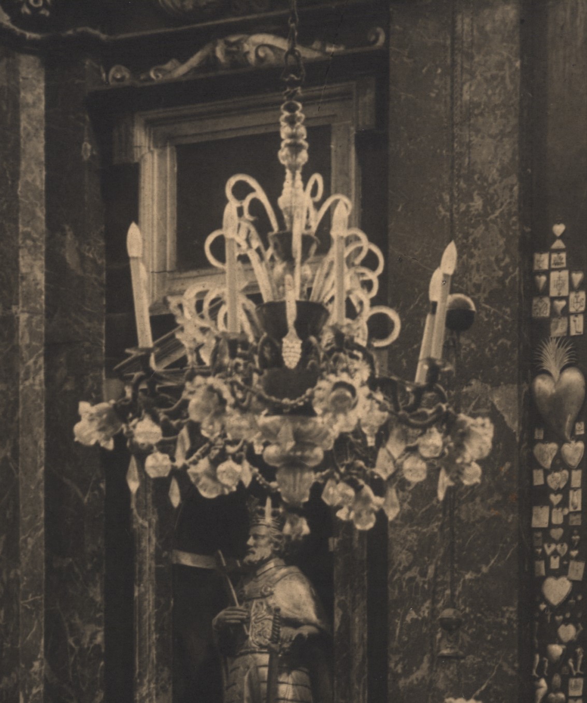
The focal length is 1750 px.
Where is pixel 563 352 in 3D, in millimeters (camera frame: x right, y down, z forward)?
(1190, 3, 7695)

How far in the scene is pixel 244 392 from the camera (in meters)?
5.61

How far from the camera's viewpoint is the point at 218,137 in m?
8.60

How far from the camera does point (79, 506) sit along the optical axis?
27.9 feet

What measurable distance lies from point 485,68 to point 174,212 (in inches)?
67.4

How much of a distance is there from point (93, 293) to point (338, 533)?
1.75 m

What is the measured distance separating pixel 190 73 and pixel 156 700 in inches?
120

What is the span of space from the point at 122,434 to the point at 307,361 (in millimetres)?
2998

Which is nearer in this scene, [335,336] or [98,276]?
[335,336]

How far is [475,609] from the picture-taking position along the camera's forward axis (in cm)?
766

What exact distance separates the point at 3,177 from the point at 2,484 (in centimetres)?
151

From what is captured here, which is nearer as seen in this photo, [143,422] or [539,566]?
[143,422]

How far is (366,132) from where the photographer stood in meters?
8.20

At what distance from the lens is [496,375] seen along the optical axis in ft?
25.4

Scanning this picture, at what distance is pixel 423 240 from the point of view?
7.97 meters

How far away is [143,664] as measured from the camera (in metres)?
8.32

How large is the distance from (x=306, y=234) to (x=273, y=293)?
23 cm

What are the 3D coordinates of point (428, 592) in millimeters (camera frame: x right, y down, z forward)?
(596, 1068, 7742)

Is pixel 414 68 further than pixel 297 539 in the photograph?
Yes

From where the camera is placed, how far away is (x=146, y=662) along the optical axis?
8.31 m

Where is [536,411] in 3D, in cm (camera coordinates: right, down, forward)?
(107, 27, 772)
